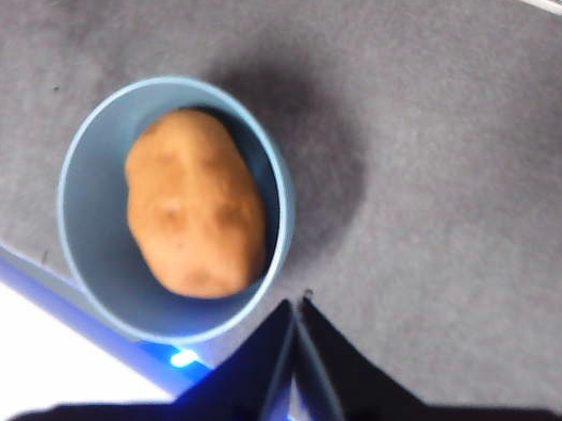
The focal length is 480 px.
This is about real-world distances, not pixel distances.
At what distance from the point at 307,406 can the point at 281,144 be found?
0.18 m

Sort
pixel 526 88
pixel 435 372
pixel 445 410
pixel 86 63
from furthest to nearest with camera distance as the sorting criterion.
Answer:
pixel 86 63 > pixel 435 372 > pixel 526 88 > pixel 445 410

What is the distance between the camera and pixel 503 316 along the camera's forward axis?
0.741 ft

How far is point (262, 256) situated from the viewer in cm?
24.2

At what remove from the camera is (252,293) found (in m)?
0.24

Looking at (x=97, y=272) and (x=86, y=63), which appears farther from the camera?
(x=86, y=63)

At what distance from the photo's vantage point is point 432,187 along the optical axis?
0.771 feet

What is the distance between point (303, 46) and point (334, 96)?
0.03m

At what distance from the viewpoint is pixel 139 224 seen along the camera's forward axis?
0.23 metres

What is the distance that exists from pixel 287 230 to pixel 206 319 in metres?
0.06

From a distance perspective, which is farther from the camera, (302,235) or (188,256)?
(302,235)

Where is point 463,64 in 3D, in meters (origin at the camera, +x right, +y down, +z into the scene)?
(0.087, -0.069, 0.227)

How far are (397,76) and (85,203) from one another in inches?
6.77

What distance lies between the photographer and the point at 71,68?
312mm

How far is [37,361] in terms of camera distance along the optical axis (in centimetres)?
34.6

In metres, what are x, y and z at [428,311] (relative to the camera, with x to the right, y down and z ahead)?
(0.074, 0.051, 0.239)

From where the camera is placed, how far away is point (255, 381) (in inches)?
3.40
